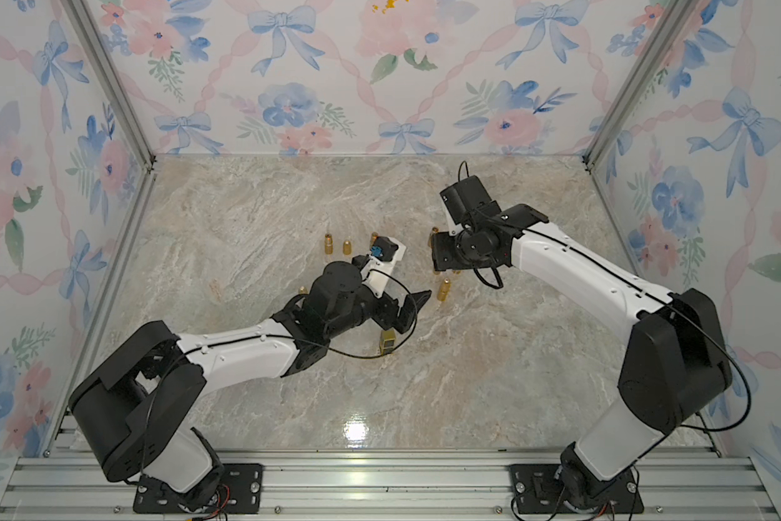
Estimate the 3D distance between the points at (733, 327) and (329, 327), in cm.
72.6
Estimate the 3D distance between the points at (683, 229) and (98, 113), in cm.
126.8
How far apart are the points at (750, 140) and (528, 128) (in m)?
0.473
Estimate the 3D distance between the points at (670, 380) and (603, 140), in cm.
88.4
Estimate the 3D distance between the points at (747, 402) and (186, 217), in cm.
102.5
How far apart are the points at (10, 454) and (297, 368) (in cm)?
53.2
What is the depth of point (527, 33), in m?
0.997
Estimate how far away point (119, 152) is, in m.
1.152
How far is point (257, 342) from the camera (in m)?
0.578
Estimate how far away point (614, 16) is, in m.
0.968
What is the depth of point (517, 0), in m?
0.944
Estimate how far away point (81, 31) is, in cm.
95.1
